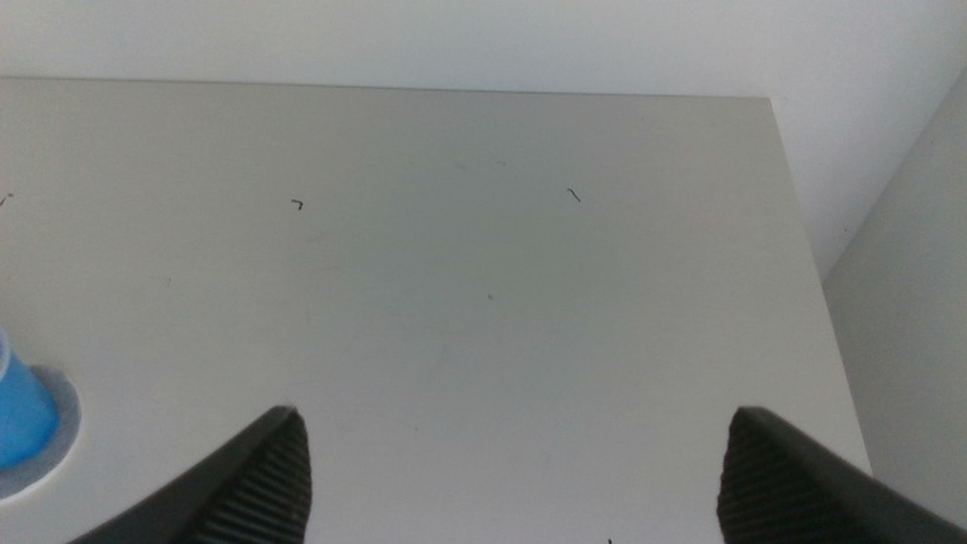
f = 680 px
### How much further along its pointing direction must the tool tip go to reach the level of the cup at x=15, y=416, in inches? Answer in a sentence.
The forward offset of the cup at x=15, y=416 from the gripper's fingertips along the tool axis is 9.1 inches.

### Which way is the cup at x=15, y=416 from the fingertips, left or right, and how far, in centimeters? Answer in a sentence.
The lateral move that lines the hand up with the cup at x=15, y=416 is 27.1 centimeters left.

